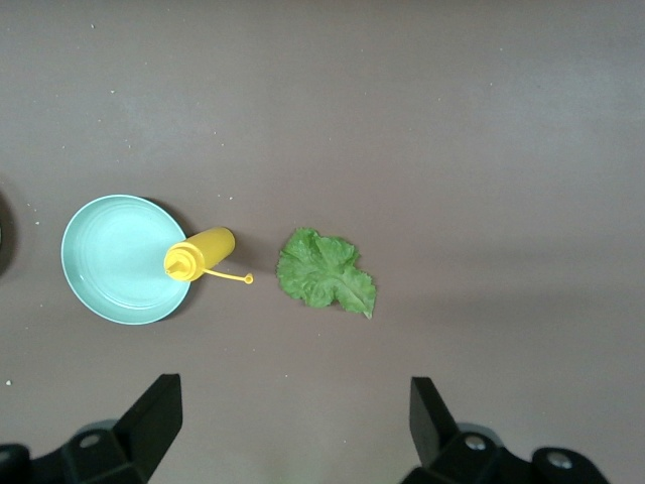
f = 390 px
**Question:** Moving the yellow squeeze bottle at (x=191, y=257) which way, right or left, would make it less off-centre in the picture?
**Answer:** right

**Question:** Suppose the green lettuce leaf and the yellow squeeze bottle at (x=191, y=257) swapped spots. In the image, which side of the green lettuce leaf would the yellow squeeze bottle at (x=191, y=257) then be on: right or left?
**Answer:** right

